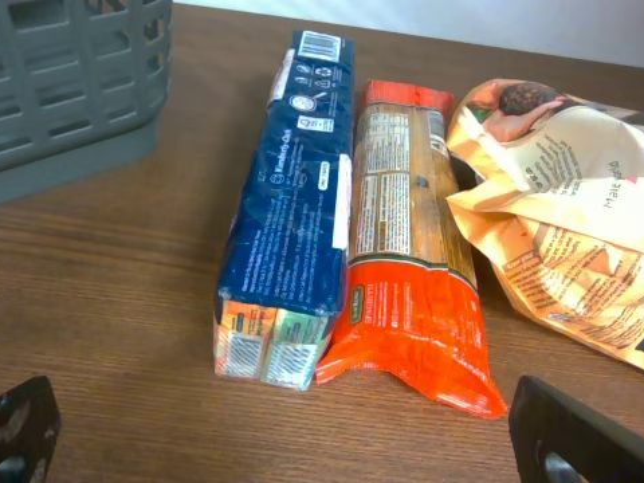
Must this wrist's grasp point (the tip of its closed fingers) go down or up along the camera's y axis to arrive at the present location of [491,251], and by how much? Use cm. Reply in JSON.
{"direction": "up", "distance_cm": 2.9}

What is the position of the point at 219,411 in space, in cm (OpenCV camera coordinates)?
(-5.1, 8.5, 21.4)

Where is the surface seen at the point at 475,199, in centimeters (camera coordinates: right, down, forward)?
(9.1, -2.5, 26.7)

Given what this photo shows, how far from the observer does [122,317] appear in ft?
0.78

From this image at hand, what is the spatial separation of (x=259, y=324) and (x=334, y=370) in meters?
0.06

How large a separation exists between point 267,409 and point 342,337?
5.3 centimetres

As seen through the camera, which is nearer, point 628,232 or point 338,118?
point 628,232

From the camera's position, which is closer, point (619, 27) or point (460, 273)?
point (460, 273)

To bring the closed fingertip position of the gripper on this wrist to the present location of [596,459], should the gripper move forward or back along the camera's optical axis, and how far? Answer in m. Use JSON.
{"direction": "back", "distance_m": 0.023}

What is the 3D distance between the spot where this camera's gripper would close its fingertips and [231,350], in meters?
0.12

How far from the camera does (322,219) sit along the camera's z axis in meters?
0.21

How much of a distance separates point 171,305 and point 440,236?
0.17 m

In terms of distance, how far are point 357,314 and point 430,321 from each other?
0.04m

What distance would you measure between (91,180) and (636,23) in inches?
26.02

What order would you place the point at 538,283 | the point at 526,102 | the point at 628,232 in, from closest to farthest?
1. the point at 628,232
2. the point at 538,283
3. the point at 526,102

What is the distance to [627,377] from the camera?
271mm

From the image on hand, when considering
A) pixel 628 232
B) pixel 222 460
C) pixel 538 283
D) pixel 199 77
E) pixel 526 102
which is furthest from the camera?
pixel 199 77

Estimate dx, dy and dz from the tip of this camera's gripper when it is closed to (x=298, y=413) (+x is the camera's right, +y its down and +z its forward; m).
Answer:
(-0.005, 0.053, 0.126)

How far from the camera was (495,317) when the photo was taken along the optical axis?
28.5 centimetres

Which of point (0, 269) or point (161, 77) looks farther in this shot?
point (161, 77)

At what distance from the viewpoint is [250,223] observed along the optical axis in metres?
0.20

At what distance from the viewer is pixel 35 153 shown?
260 millimetres

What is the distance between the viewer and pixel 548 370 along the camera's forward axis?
26.5 cm

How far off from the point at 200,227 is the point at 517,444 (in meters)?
0.24

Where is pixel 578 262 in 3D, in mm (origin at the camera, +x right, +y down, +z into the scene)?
(131, 11, 233)

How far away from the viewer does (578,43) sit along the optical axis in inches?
23.13

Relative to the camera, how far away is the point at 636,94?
55.2 cm
